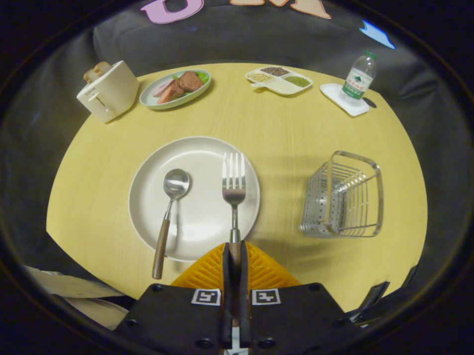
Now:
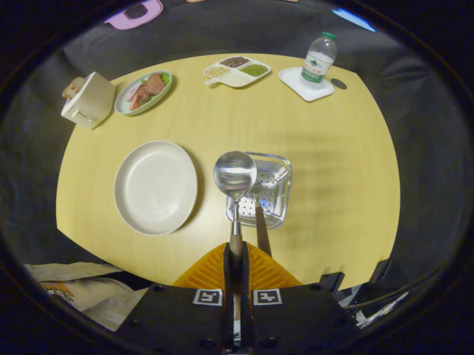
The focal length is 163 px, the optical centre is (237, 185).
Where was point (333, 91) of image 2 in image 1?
[369, 108]
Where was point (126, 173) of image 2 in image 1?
[151, 172]
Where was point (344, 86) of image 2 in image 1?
[374, 105]
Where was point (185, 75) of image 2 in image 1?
[223, 78]
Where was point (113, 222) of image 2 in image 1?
[120, 234]
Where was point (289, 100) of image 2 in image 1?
[334, 113]
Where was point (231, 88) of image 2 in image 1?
[277, 95]
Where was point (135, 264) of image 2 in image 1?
[146, 289]
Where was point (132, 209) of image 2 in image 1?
[152, 220]
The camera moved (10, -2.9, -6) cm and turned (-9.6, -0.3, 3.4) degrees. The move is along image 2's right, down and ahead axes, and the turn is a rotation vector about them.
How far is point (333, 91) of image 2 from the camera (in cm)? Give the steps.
Same point in image 1: (369, 108)
Lens distortion: too large to triangulate
Estimated depth ≈ 32.7 cm
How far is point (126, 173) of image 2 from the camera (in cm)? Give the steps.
Same point in image 1: (151, 172)
Lens distortion: too large to triangulate
Estimated depth ≈ 32.1 cm
